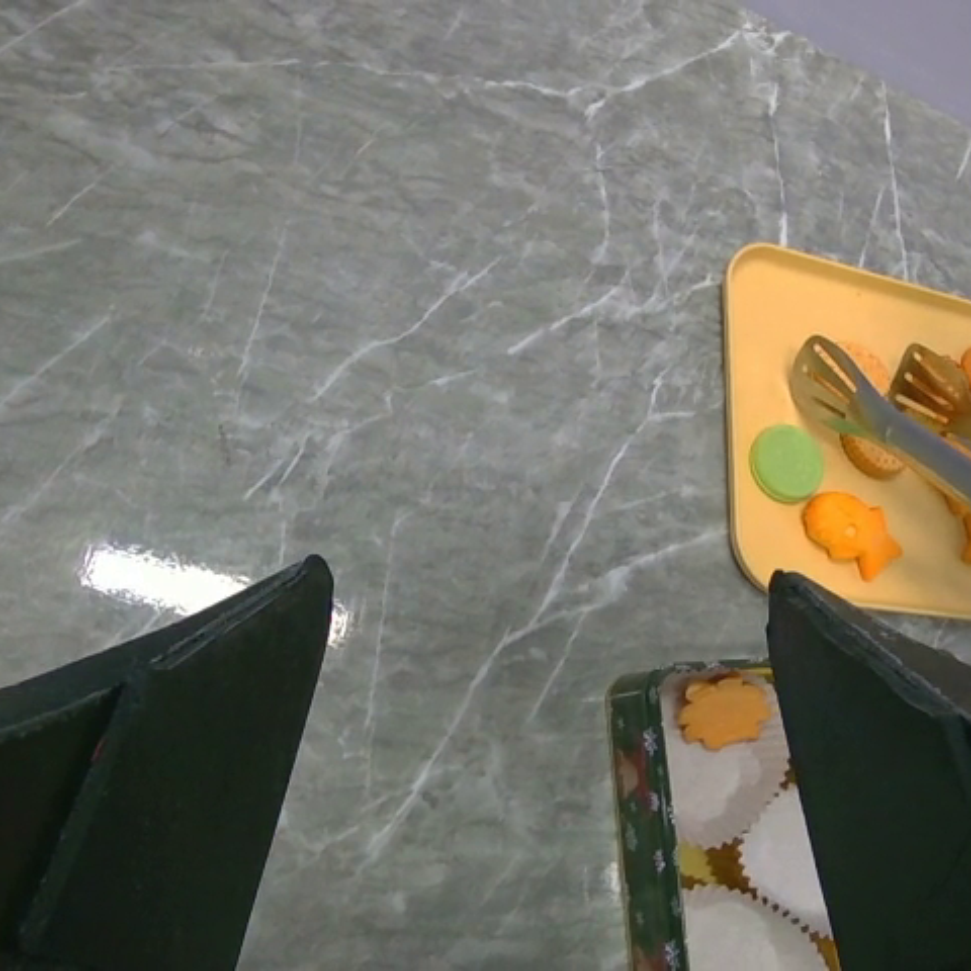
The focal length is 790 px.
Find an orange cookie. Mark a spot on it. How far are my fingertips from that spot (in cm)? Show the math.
Where the fingertips would meet: at (545, 585), depth: about 14.9 cm
Orange cookie: at (844, 524), depth: about 43.8 cm
Ahead = object depth - fingertip depth = 43.8 - 14.9 = 28.9 cm
Right of the fingertips: about 15.4 cm
Down from the fingertips: about 0.1 cm
Straight-line distance = sqrt(ahead^2 + right^2 + down^2) = sqrt(28.9^2 + 15.4^2 + 0.1^2) = 32.7 cm
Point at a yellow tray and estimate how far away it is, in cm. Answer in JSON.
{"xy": [785, 294], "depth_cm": 49.6}
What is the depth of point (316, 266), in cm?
39.4
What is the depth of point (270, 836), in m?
0.123
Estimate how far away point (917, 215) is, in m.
0.567
